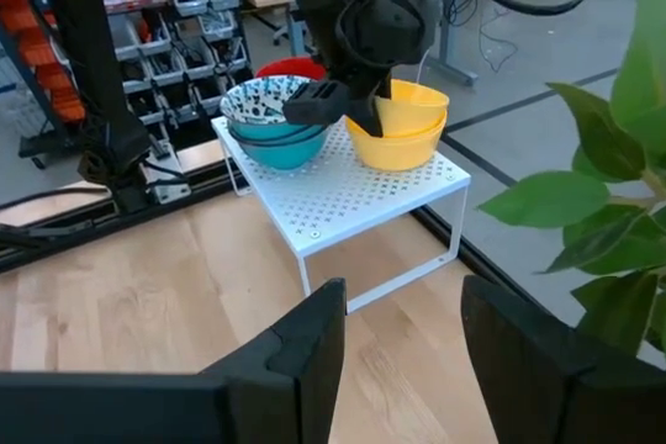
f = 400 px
Q: From the white perforated rack located at <328, 199>, is the gripper toward the right or left edge of the image?
A: right
Q: Is the yellow bowl located at <386, 153> farther than 0.6 meters from the gripper's fingertips by straight-line distance? (yes/no)
A: no
